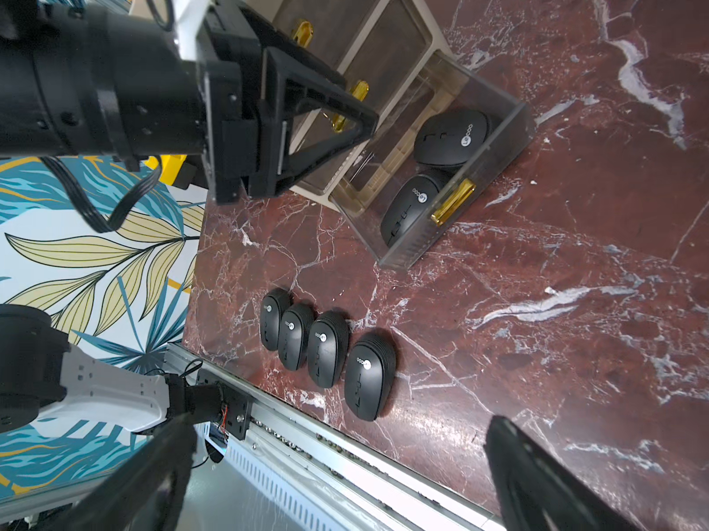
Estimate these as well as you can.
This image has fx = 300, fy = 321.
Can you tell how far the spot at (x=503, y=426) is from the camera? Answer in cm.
About 9.1 centimetres.
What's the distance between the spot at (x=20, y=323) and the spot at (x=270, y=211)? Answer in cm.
About 38.1 centimetres.
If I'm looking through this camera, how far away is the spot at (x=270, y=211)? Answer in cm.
About 57.8 centimetres.
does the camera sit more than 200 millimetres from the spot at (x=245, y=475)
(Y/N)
Y.
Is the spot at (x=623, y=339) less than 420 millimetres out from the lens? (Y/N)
Y.
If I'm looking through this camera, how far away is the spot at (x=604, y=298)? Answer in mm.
About 264 millimetres.
